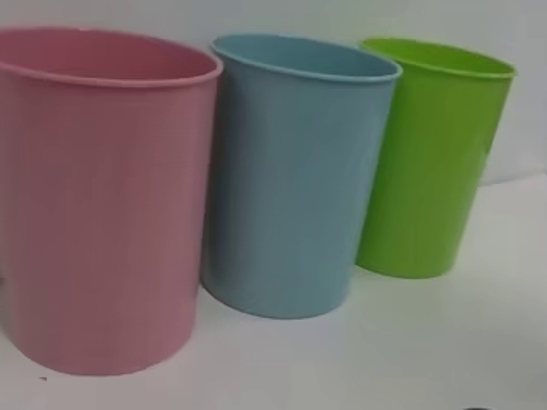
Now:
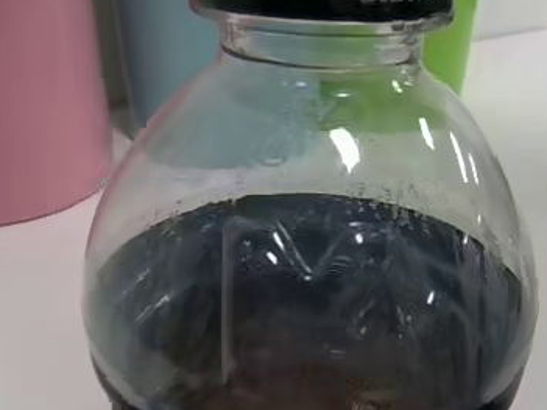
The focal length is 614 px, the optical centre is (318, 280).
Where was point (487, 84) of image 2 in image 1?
[475, 241]
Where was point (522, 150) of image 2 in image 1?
[502, 318]
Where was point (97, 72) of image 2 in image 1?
[200, 256]
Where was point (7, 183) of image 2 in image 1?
[132, 341]
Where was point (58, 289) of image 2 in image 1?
out of view
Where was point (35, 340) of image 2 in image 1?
out of view
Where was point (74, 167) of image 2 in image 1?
[176, 326]
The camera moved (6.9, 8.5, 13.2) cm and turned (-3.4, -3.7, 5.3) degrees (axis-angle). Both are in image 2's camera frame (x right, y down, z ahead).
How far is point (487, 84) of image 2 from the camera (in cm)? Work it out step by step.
Same point in image 1: (475, 241)
Lens distortion: small
Without the rotation = (475, 241) rotated by (3.4, 3.7, -5.3) degrees = (513, 187)
Shift in y = 187 − 84 = 103 px
Pixels from centre = 187 − 280 = -93 px
Depth = (focal length × move down − pixels from centre × move ahead) / shift = (614 × 8.5 − (-93) × 13.2) / 103 = (5219 − (-1227.6)) / 103 = 6446.6 / 103 = 62.6 cm
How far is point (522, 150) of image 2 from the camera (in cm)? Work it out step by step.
Same point in image 1: (502, 318)
Lens distortion: small
Without the rotation = (502, 318) rotated by (3.4, 3.7, -5.3) degrees = (547, 263)
Shift in y = 263 − 150 = 113 px
Pixels from centre = 263 − 280 = -17 px
Depth = (focal length × move down − pixels from centre × move ahead) / shift = (614 × 8.5 − (-17) × 13.2) / 113 = (5219 − (-224.4)) / 113 = 5443.4 / 113 = 48.2 cm
